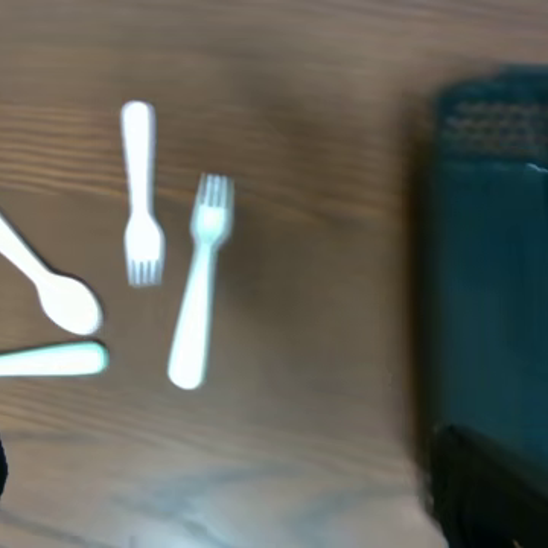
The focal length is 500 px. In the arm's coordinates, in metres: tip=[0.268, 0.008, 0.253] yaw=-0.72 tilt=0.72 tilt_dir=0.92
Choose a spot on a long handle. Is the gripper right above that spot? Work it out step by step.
Long handle: at (192, 337)
Going straight down, the gripper lands at: (228, 418)
Error right in the image ≈ -0.027 m
Error up in the image ≈ 0.058 m
Image right, in the arm's axes = (cos(yaw), sin(yaw)) = (cos(-0.72), sin(-0.72)) = (0.752, -0.659)
Image up, in the arm's axes = (-sin(yaw), cos(yaw)) = (0.659, 0.752)
Move = error right × image right + error up × image up = -0.027 × (0.752, -0.659) + 0.058 × (0.659, 0.752) = (0.018, 0.061) m
Target = tip + move = (0.268, 0.008) + (0.018, 0.061) = (0.286, 0.069) m
Distance to move = √(0.018² + 0.061²) = 0.064 m
Lined up (within 0.02 m)? 0.064 ≥ 0.02, so no
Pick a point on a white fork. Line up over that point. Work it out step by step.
White fork: at (143, 233)
Going straight down, the gripper lands at: (228, 418)
Error right in the image ≈ -0.066 m
Error up in the image ≈ 0.139 m
Image right, in the arm's axes = (cos(yaw), sin(yaw)) = (cos(-0.72), sin(-0.72)) = (0.752, -0.659)
Image up, in the arm's axes = (-sin(yaw), cos(yaw)) = (0.659, 0.752)
Move = error right × image right + error up × image up = -0.066 × (0.752, -0.659) + 0.139 × (0.659, 0.752) = (0.042, 0.148) m
Target = tip + move = (0.268, 0.008) + (0.042, 0.148) = (0.310, 0.156) m
Distance to move = √(0.042² + 0.148²) = 0.154 m
Lined up before moving (within 0.02 m)? 0.154 ≥ 0.02, so no
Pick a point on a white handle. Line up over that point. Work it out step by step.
White handle: at (137, 114)
Going straight down, the gripper lands at: (228, 418)
Error right in the image ≈ -0.077 m
Error up in the image ≈ 0.245 m
Image right, in the arm's axes = (cos(yaw), sin(yaw)) = (cos(-0.72), sin(-0.72)) = (0.752, -0.659)
Image up, in the arm's axes = (-sin(yaw), cos(yaw)) = (0.659, 0.752)
Move = error right × image right + error up × image up = -0.077 × (0.752, -0.659) + 0.245 × (0.659, 0.752) = (0.104, 0.235) m
Target = tip + move = (0.268, 0.008) + (0.104, 0.235) = (0.372, 0.243) m
Distance to move = √(0.104² + 0.235²) = 0.257 m
Lined up before moving (within 0.02 m)? 0.257 ≥ 0.02, so no
